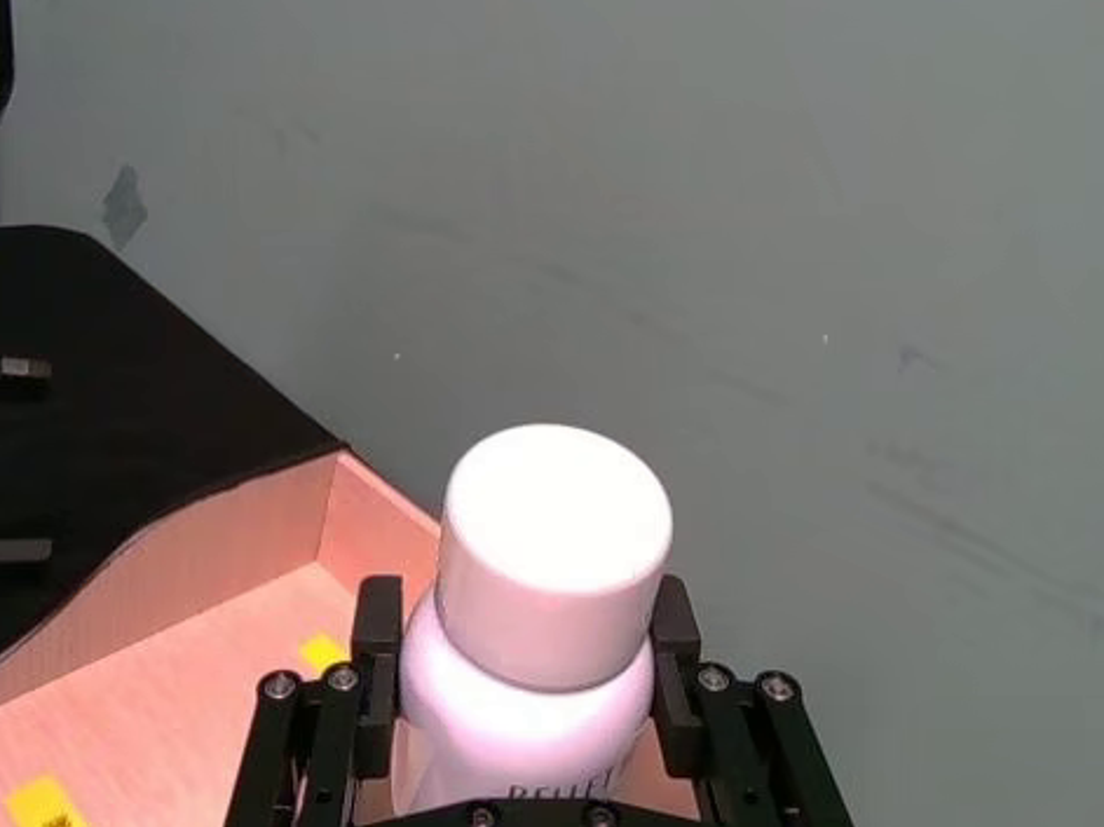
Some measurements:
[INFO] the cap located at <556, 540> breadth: 3.2 cm
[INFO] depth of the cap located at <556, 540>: 13.1 cm
